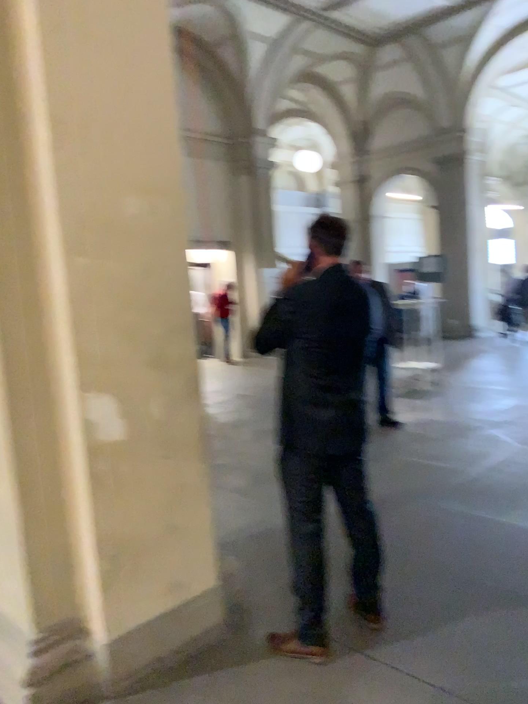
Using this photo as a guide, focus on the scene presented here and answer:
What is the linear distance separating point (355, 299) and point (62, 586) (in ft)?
5.23

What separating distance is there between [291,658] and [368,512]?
2.18ft

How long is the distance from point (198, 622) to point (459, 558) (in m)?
1.44

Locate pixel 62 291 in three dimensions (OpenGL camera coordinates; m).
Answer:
(-0.72, 0.22, -2.09)

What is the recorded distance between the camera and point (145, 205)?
2310 mm

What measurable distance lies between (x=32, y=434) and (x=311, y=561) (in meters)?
1.18

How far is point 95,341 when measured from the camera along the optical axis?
2.18 meters

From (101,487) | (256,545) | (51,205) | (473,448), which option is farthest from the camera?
(473,448)

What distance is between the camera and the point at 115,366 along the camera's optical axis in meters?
2.24

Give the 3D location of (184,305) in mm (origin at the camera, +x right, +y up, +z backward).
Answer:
(-331, 194, -2439)

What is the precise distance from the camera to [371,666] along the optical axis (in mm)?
2290

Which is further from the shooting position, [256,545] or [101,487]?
[256,545]

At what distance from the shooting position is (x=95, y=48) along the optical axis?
2146 mm

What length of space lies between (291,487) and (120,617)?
825mm

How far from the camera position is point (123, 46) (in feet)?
7.30

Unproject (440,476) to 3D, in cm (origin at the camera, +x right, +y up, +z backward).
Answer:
(132, -93, -439)

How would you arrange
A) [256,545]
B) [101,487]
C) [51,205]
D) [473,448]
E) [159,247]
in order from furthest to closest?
[473,448], [256,545], [159,247], [101,487], [51,205]

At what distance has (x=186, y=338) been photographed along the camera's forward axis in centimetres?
246

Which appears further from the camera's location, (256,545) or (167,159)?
(256,545)

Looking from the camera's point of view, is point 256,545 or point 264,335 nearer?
point 264,335

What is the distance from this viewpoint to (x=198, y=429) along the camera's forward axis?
8.34 feet

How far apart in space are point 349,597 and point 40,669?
4.46 ft

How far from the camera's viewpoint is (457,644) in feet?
7.87
